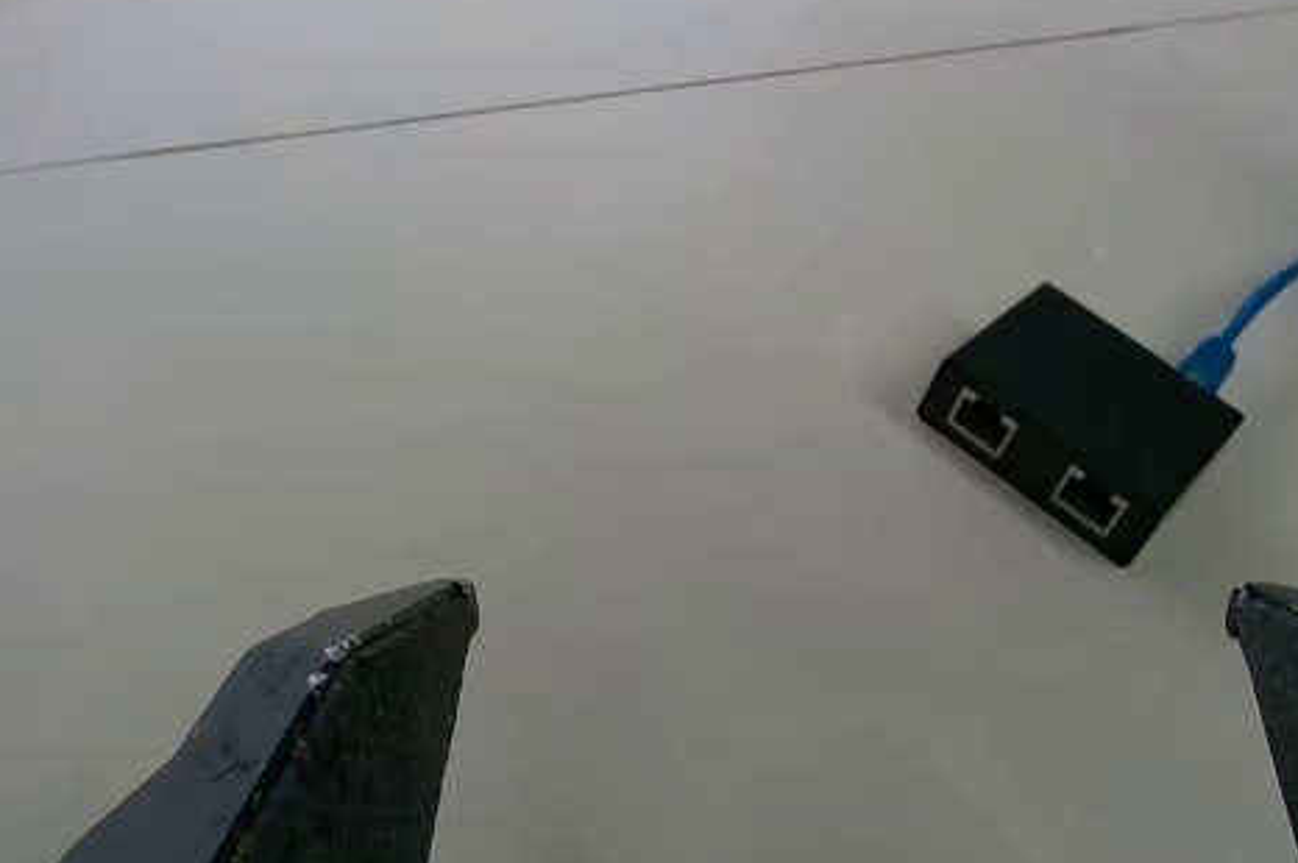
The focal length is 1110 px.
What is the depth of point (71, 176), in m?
0.224
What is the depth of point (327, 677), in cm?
7.1
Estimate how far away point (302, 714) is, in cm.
6.8
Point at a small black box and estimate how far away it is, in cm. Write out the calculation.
Location: (1051, 396)
Opposite edges: (976, 338), (1181, 491)
Size in the image = √((1181 − 976)² + (491 − 338)²) = 256 px
Physical size ≈ 5.2 cm
Distance = focal length × physical size ÷ size in the image = 1110 × 5.2 ÷ 256 = 22.5 cm
